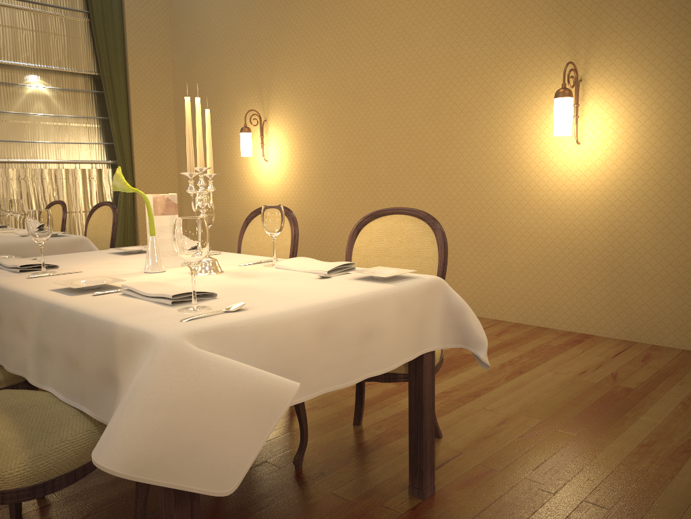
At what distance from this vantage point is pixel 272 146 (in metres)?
6.09

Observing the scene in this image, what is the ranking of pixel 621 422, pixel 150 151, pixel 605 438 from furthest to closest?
pixel 150 151, pixel 621 422, pixel 605 438

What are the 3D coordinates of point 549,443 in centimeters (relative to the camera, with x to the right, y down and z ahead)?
(82, 74, 242)

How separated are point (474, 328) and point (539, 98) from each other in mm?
2716

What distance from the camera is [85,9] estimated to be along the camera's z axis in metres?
6.54

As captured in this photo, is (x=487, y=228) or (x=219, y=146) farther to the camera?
(x=219, y=146)

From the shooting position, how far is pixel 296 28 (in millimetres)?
5681

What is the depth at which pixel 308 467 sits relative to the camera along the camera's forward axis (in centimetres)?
225

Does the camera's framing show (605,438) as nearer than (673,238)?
Yes

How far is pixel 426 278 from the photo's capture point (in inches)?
75.2

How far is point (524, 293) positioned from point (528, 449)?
2146 millimetres

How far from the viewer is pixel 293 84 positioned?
579 cm

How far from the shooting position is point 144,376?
1212 millimetres

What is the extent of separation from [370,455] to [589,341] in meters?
2.17

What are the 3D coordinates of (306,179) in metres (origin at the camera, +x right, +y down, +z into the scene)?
(-0.38, -0.78, 5.81)

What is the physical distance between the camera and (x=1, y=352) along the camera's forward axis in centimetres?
192

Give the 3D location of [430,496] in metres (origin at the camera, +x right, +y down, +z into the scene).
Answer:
(0.29, 0.80, 2.03)

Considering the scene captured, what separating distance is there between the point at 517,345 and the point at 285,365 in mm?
2696

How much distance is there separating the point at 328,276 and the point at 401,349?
0.33 m

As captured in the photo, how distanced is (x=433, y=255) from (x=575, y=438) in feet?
3.14

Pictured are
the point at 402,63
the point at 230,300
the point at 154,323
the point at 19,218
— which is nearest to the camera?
the point at 154,323

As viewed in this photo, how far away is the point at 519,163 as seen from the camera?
4285 millimetres

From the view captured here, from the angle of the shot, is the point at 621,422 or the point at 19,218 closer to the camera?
the point at 621,422
